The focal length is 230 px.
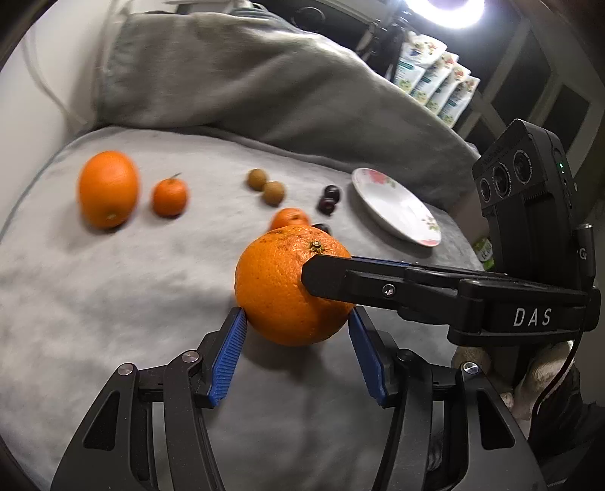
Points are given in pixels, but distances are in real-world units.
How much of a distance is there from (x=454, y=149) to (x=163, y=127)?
0.568 meters

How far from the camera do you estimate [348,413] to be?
13.4cm

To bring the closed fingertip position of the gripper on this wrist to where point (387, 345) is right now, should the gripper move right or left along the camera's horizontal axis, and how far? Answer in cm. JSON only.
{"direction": "right", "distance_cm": 3.6}

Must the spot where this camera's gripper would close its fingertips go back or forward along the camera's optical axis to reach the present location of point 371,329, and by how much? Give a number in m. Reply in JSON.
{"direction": "back", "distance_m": 0.036}

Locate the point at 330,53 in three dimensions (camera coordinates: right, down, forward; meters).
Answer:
(0.048, -0.294, 0.250)

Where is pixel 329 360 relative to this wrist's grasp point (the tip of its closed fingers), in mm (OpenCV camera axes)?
(24, 48, 30)

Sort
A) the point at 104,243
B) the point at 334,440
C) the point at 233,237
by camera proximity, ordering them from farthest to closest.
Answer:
1. the point at 233,237
2. the point at 104,243
3. the point at 334,440

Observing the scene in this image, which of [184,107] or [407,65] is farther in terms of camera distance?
[407,65]

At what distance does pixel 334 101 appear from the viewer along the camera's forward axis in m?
0.306

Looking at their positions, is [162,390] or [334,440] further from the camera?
[334,440]

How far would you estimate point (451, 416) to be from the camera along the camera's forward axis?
5.1 cm

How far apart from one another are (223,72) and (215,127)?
3.75 inches

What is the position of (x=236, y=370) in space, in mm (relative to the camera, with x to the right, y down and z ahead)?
(-40, 76, 131)

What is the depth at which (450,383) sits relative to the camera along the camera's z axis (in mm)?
59

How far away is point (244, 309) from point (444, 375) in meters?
0.099

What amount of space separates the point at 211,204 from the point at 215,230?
0.038 meters

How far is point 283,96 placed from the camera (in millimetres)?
290

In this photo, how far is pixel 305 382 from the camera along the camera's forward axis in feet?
0.467

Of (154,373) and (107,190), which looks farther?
(107,190)

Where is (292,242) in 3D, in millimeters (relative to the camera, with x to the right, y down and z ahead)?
(-3, -4, 118)

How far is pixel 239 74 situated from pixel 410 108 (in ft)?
0.966

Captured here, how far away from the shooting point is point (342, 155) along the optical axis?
1.291ft

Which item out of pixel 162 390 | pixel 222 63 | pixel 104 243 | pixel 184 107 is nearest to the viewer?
pixel 162 390

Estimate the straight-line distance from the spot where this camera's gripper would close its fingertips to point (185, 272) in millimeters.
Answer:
94

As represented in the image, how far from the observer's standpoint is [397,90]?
0.987 feet

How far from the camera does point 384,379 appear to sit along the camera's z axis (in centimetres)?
6.7

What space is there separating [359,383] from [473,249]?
88.7 centimetres
